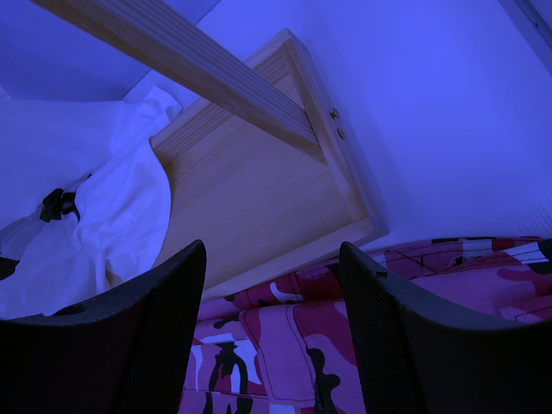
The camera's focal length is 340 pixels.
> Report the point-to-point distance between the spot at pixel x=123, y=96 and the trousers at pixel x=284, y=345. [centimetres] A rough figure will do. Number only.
51
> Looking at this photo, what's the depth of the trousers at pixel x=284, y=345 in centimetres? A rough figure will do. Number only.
32
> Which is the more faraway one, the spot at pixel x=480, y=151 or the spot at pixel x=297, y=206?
spot at pixel x=297, y=206
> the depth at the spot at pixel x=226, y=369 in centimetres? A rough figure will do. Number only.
38
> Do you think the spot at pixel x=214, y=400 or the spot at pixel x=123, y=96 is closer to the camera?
spot at pixel x=214, y=400
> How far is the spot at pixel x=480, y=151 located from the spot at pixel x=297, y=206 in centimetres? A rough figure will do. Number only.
18
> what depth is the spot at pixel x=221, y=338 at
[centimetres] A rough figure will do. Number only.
36
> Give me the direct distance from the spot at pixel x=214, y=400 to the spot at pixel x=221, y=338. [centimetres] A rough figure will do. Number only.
10
